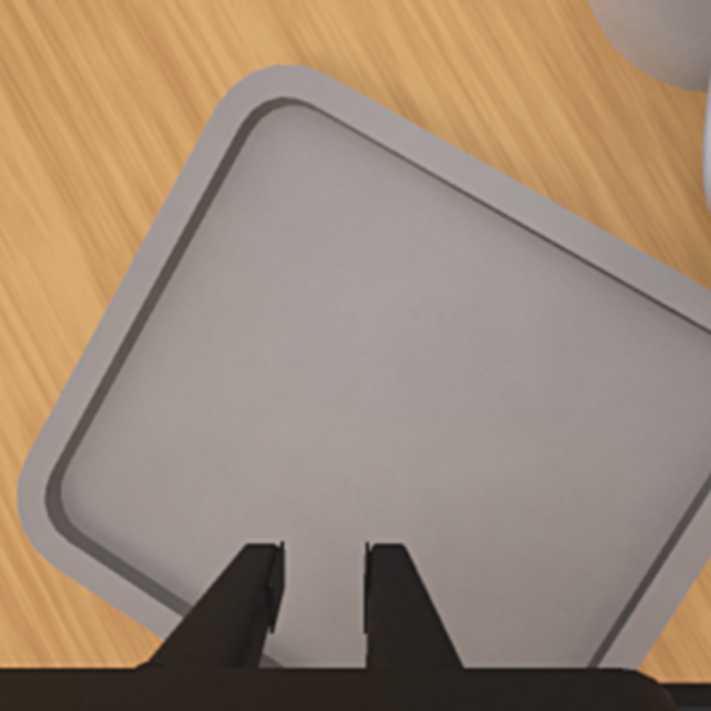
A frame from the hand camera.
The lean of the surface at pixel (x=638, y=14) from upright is 1 deg.
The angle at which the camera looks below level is 79 deg.
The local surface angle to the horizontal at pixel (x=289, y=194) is 0 deg.
